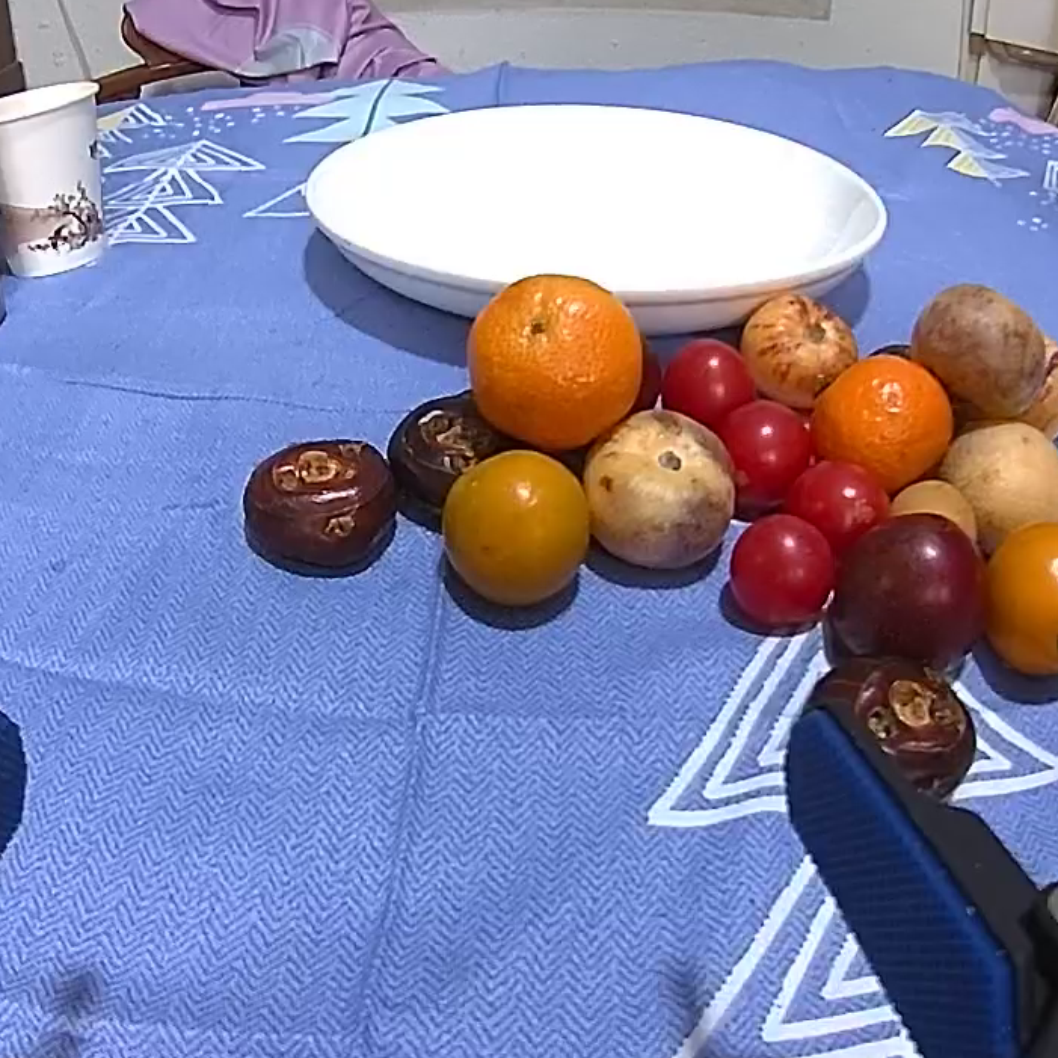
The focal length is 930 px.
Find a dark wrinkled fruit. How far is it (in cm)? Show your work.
Location: (320, 504)
Edges: (243, 504), (394, 504)
Apparent span = 394 - 243 = 151 px
Actual span: about 4.0 cm
Depth = focal length * actual span / apparent span = 930 * 4.0 / 151 = 24.6 cm
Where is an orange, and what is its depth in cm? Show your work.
Location: (554, 349)
Edges: (470, 363), (643, 363)
Apparent span = 643 - 470 = 173 px
Actual span: about 4.6 cm
Depth = focal length * actual span / apparent span = 930 * 4.6 / 173 = 24.7 cm
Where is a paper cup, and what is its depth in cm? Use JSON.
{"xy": [35, 144], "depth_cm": 38.5}
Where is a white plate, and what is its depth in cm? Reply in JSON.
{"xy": [698, 219], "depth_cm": 42.0}
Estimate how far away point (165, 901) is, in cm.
16.5
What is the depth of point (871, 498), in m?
0.218
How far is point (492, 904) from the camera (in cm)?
16.3
